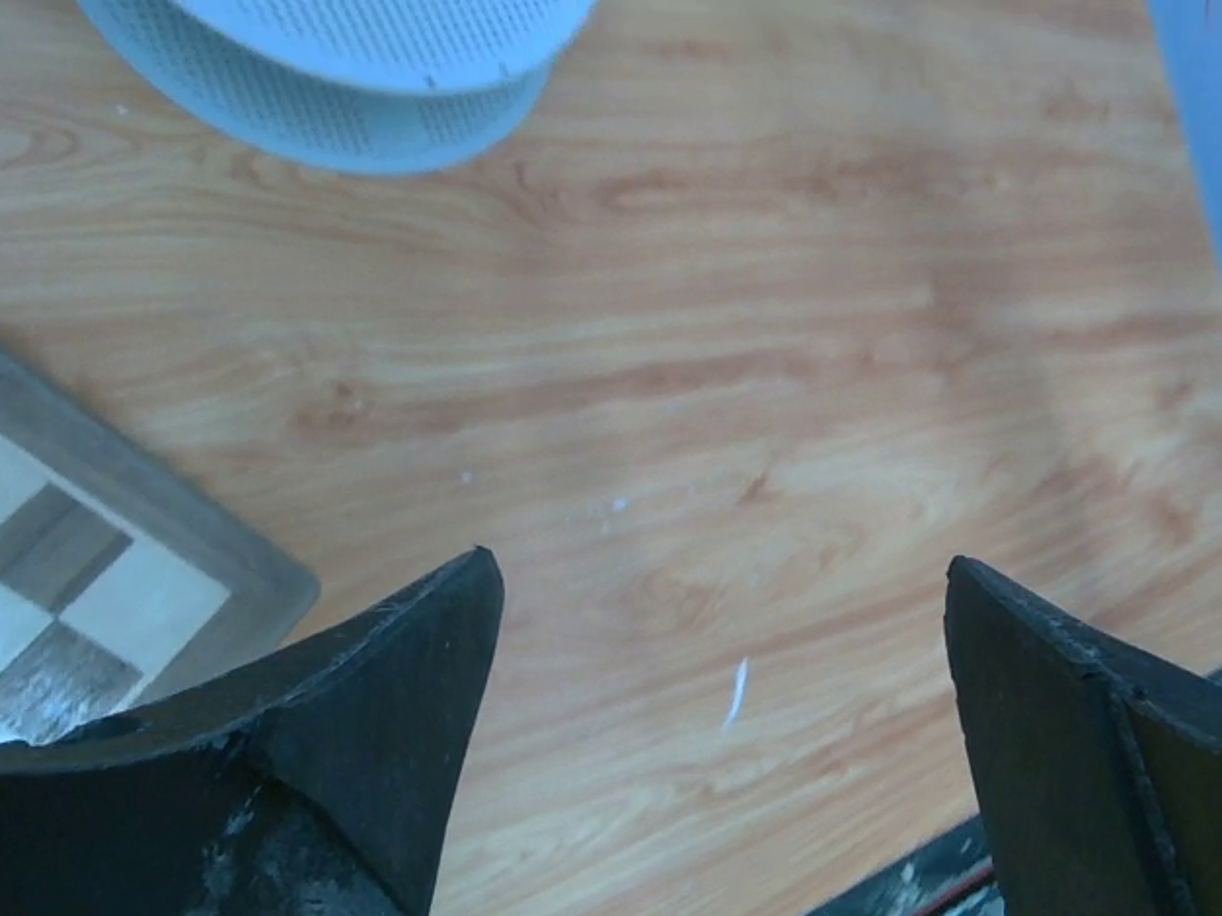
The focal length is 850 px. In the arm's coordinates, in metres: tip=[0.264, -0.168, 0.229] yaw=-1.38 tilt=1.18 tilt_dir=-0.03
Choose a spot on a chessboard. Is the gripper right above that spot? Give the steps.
Chessboard: pixel (88, 593)
Going straight down, the gripper lands at: (458, 630)
Error right in the picture: about -0.120 m
Error up in the picture: about 0.006 m
Picture right, in the arm's axes = (cos(yaw), sin(yaw)) = (cos(-1.38), sin(-1.38)) = (0.190, -0.982)
Picture up, in the arm's axes = (-sin(yaw), cos(yaw)) = (0.982, 0.190)
Move = error right * picture right + error up * picture up = -0.120 * (0.190, -0.982) + 0.006 * (0.982, 0.190) = (-0.017, 0.119) m
Goal = tip + move = (0.264, -0.168) + (-0.017, 0.119) = (0.247, -0.049) m
Length of the move = sqrt((-0.017)^2 + 0.119^2) = 0.120 m
Lined up (within 0.02 m)? 0.120 >= 0.02, so no
